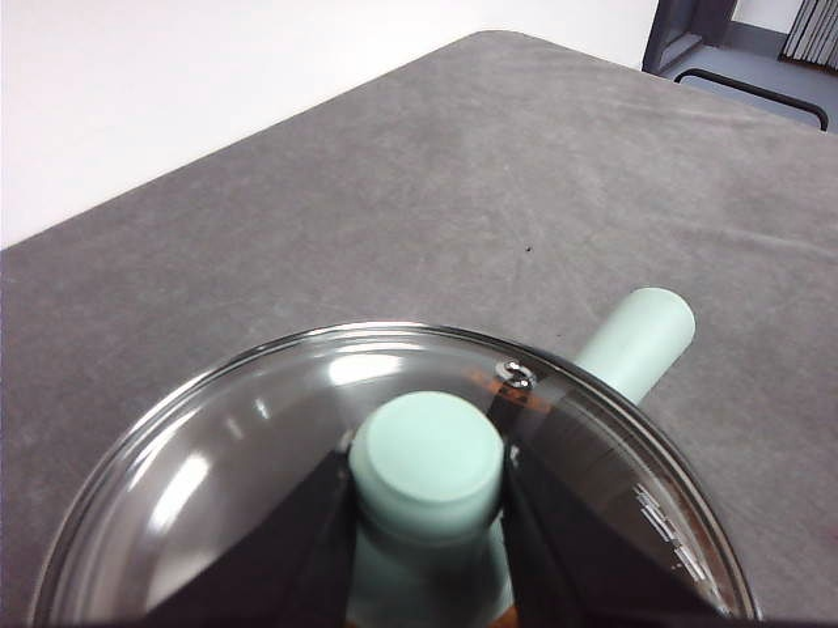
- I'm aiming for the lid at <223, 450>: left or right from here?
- left
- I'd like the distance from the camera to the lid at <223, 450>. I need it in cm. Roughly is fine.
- 16 centimeters
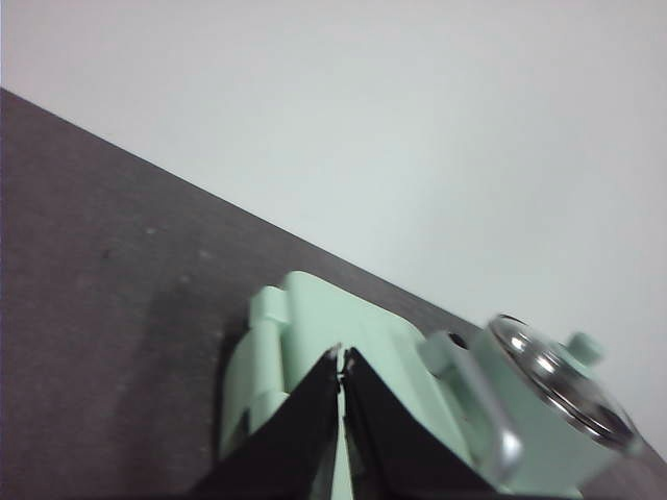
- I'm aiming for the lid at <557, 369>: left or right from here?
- right
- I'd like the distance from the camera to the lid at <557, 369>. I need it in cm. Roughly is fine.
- 43 centimeters
